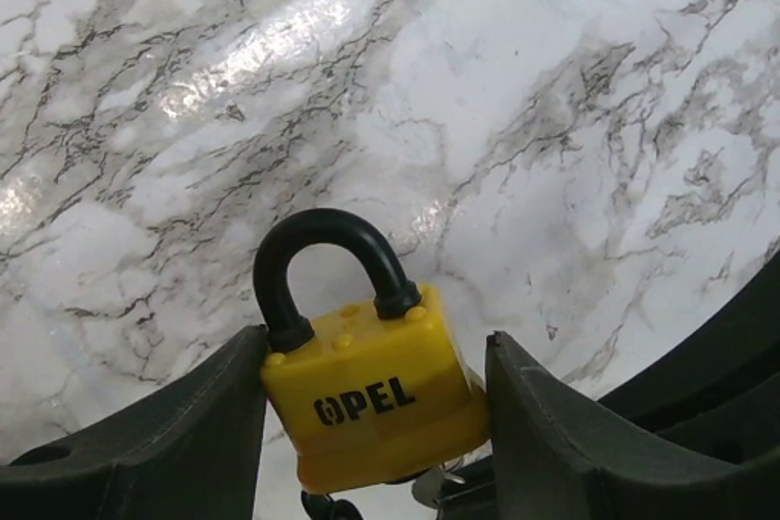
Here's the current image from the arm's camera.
In inches, what is the displacement from the camera's optical center to the black shackle? Use the axes x right, y down, z forward.
=> (-0.8, -0.3, 5.0)
x, y, z in inches of the yellow padlock relative to the camera (x right, y down, z forward)?
=> (-0.3, 1.1, 5.2)
